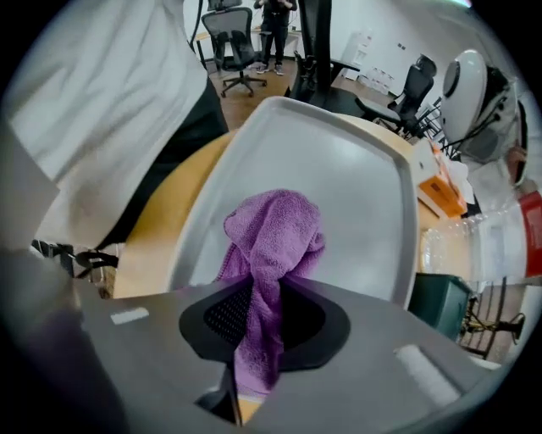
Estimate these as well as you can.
1. How far is the tray at (355, 177) from me, looking through this camera (cm)? Round it. Digits only.
15
2. Depth-wise, the cloth at (274, 233) or point (203, 268): which comes first?
cloth at (274, 233)
3. Quick check: how far is point (204, 248) from the cloth at (274, 233) (cm)? Round it. Digits only.
8
4. Point (204, 248) vs point (278, 141), which is nearer the lens?
point (204, 248)
